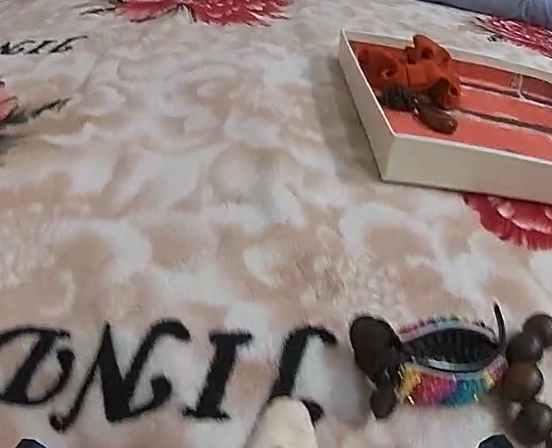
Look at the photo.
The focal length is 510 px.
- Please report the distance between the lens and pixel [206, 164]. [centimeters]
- 32.7 cm
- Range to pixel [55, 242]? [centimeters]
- 25.7 cm
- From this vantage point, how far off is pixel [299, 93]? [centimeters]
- 42.9 cm
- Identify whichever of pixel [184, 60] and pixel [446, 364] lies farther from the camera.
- Pixel [184, 60]
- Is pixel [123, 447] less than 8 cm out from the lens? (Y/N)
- N
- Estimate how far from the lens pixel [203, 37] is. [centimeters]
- 54.2 cm
